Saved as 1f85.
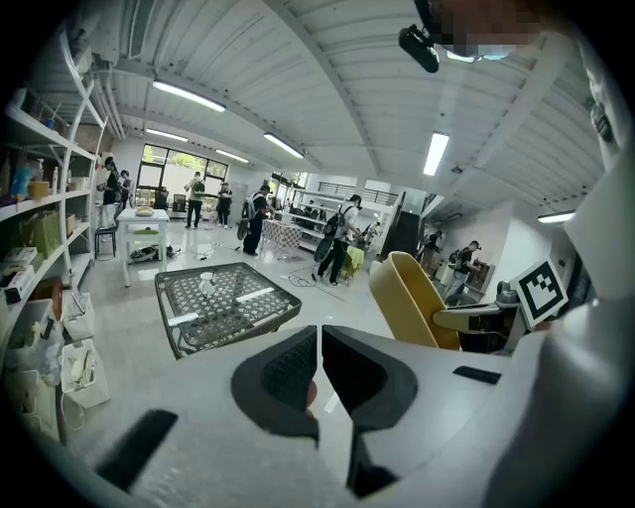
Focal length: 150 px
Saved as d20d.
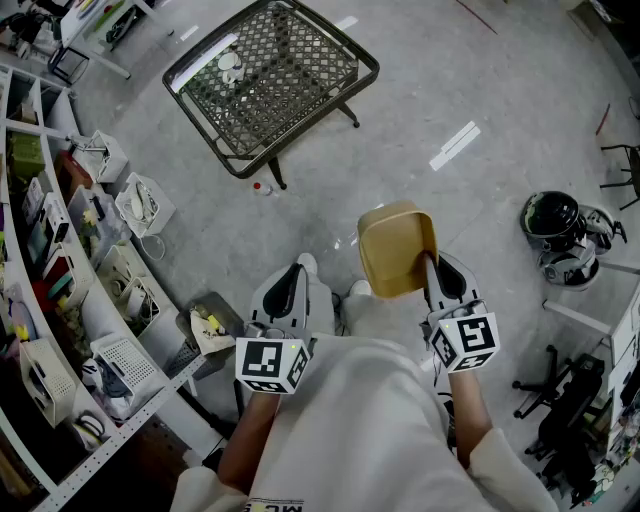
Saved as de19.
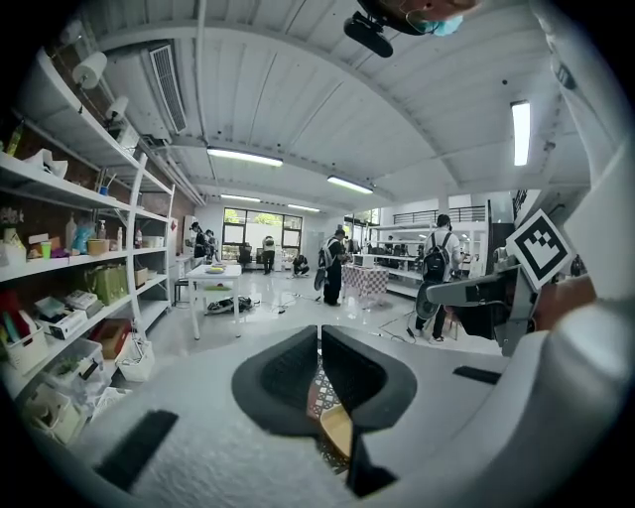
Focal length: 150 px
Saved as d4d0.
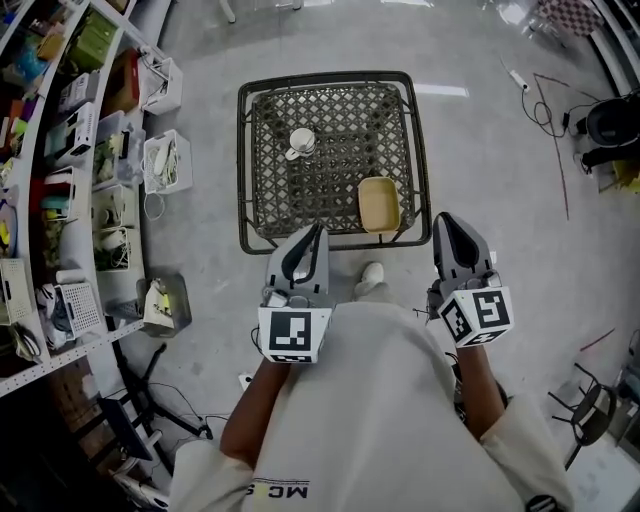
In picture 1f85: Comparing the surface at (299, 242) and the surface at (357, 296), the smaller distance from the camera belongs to the surface at (357, 296).
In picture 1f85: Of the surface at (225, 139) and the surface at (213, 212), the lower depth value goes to the surface at (225, 139).
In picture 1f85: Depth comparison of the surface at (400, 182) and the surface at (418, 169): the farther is the surface at (400, 182).
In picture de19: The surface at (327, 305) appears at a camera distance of 9.5 feet.
